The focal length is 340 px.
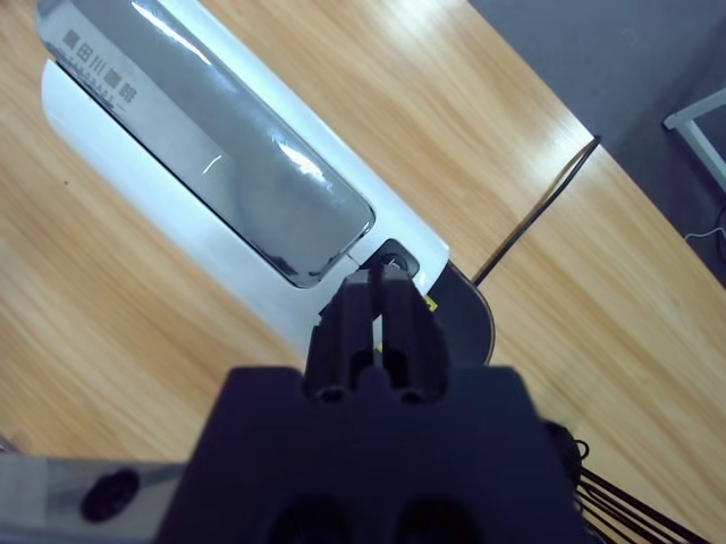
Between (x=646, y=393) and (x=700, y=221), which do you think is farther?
(x=700, y=221)

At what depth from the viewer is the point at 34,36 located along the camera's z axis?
12.75 inches

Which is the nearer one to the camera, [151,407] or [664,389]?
[151,407]

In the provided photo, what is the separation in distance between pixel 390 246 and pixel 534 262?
0.313m

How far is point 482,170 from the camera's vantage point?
1.298 feet

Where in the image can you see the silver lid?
(205,159)

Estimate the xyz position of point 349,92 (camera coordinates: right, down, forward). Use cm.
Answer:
(-2.5, -21.8, 37.5)

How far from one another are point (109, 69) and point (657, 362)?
581mm

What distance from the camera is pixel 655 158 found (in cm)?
133.2

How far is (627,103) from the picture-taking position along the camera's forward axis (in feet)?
4.325

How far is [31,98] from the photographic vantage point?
0.322 metres

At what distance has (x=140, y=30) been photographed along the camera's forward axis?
13.4 centimetres

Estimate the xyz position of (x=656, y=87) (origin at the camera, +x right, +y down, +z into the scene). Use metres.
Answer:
(1.167, -0.824, 1.347)

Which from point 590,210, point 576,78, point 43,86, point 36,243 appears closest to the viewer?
point 43,86

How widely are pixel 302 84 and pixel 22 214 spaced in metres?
0.308

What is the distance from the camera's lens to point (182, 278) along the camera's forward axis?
339mm

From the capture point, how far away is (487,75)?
401 millimetres

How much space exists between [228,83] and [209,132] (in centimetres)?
2.3
